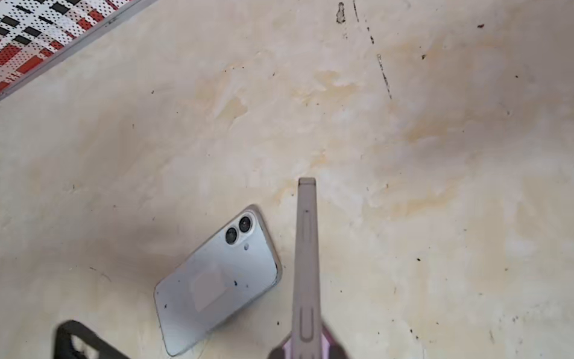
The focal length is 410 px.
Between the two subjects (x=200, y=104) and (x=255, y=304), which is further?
(x=200, y=104)

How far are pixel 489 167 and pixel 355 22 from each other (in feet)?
0.562

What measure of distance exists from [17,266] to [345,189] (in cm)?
51.9

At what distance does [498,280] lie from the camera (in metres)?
0.267

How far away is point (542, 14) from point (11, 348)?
0.696m

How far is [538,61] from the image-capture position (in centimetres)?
27.4

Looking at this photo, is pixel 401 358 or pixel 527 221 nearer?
pixel 527 221

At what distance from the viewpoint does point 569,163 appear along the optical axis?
25.5 cm

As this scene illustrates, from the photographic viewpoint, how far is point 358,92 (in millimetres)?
348

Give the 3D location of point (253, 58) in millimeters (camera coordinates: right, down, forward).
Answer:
(-35, -122, 425)

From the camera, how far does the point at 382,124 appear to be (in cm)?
33.1

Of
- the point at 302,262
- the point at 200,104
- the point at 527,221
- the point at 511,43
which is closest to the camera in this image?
the point at 302,262

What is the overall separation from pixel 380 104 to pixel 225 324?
9.10 inches

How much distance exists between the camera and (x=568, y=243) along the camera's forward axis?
0.819ft

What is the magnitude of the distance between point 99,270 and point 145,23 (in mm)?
304

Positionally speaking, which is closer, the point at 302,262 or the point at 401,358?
the point at 302,262

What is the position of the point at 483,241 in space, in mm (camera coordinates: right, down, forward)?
(134, 38, 276)

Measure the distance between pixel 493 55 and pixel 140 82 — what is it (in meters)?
0.417

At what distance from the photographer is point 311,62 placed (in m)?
0.381

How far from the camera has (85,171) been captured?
0.555 meters

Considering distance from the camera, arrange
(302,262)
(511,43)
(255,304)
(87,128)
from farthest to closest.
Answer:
1. (87,128)
2. (255,304)
3. (511,43)
4. (302,262)

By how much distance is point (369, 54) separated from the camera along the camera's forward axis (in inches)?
13.70

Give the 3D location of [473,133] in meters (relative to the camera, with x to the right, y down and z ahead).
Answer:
(0.136, -0.033, 0.290)
